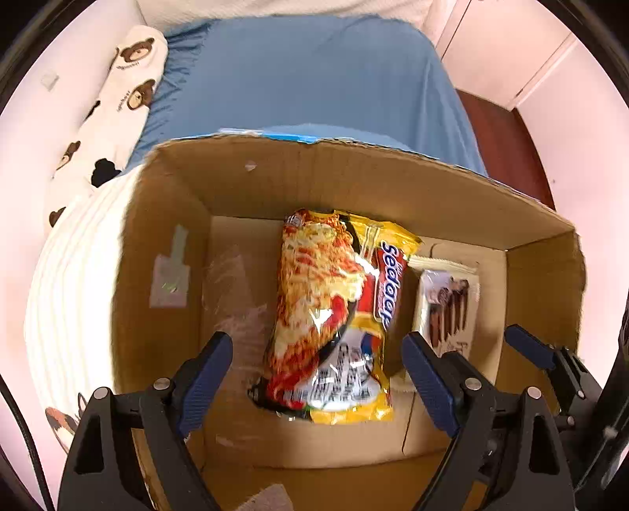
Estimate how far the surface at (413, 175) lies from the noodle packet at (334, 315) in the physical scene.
9.2 cm.

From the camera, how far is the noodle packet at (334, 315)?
14.5 cm.

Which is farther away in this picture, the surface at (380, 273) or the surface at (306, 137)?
The surface at (380, 273).

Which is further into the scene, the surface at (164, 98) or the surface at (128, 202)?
The surface at (164, 98).

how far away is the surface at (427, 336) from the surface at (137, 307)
18.5 cm.

